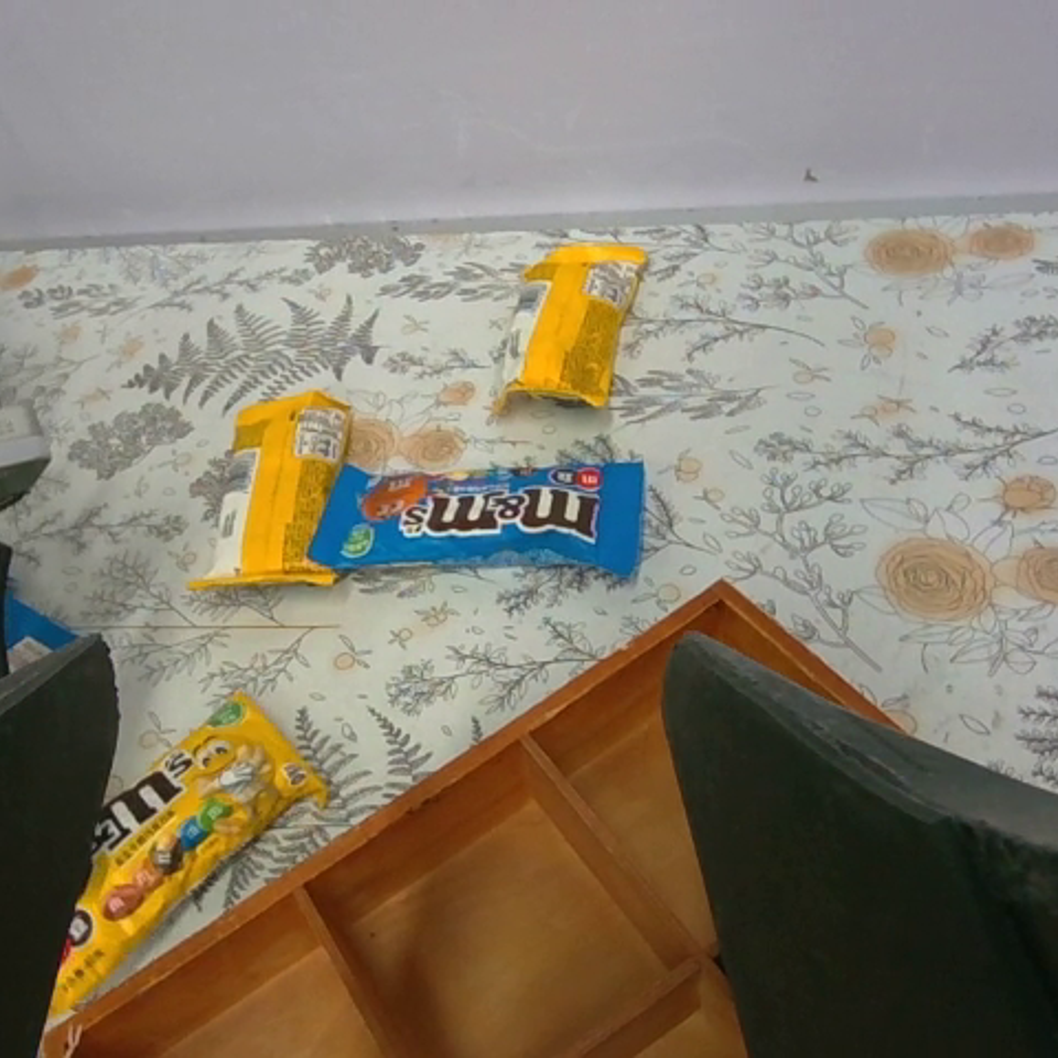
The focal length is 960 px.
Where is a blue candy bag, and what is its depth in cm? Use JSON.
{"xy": [556, 516], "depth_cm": 38.8}
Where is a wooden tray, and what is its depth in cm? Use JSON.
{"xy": [490, 926], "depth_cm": 31.1}
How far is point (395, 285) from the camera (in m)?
0.56
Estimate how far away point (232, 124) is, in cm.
61.1
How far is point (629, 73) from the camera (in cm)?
51.0
